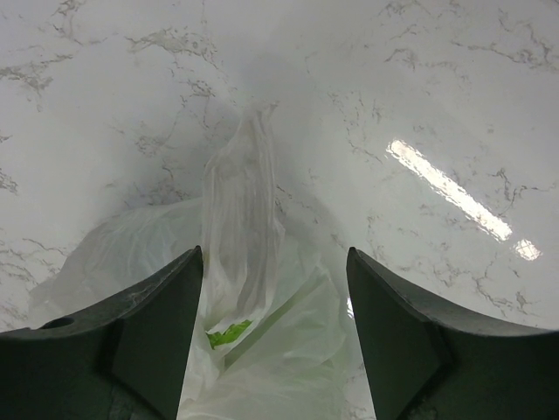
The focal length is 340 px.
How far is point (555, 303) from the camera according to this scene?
251mm

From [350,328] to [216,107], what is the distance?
0.702 feet

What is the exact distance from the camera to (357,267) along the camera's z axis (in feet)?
0.44

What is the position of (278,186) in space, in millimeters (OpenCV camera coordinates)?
(0, -19, 271)

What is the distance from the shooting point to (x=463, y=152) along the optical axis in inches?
9.37

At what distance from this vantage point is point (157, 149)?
285 mm

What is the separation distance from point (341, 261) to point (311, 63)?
0.15 metres

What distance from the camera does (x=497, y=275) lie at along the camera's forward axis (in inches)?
10.01

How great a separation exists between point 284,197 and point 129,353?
0.20 metres

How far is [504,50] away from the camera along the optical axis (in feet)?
0.71

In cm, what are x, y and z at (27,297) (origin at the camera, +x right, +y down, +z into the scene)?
(-26.7, 9.3, 36.0)

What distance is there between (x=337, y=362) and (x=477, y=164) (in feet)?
0.65

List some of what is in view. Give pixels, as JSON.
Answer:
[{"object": "twisted handle strip", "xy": [239, 201]}]

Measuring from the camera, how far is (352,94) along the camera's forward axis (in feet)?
0.80

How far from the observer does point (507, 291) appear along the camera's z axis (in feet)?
0.84

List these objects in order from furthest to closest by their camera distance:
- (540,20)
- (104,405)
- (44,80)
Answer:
(44,80), (540,20), (104,405)

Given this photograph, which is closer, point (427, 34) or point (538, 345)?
point (538, 345)

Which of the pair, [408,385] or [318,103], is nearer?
[408,385]
